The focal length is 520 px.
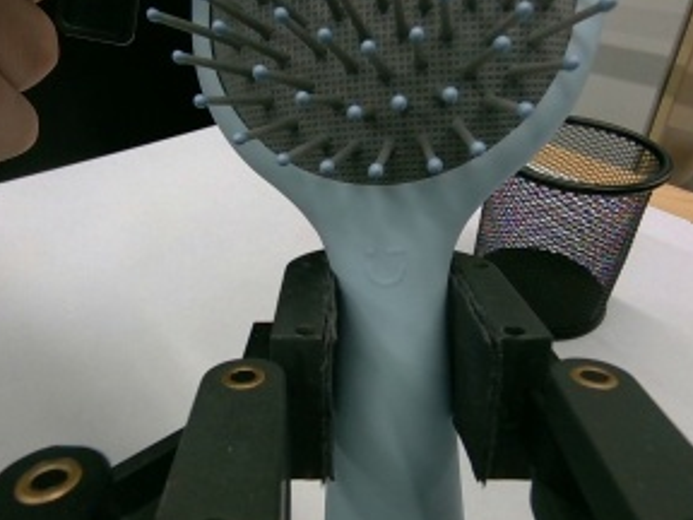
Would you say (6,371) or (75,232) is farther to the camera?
(75,232)

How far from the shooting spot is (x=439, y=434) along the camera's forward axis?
0.09 meters

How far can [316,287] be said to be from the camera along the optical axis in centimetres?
9.0

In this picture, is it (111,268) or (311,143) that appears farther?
(111,268)

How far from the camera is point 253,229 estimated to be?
384mm

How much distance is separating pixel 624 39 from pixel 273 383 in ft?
4.98

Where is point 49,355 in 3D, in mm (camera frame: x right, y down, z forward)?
(-161, 51, 279)

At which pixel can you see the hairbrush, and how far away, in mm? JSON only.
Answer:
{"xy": [391, 273], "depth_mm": 90}

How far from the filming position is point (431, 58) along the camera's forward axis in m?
0.08

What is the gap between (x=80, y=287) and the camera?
326 mm

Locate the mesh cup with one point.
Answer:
(571, 215)

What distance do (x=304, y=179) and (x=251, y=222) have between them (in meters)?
0.31

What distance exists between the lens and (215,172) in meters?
0.46

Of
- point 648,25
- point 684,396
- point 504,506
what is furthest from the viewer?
point 648,25

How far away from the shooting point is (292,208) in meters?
0.41

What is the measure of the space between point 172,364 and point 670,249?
1.102 ft

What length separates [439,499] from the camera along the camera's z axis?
0.09 m

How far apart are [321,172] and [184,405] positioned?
0.20 meters

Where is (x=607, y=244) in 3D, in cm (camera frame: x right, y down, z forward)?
(12.8, -0.8, 25.8)
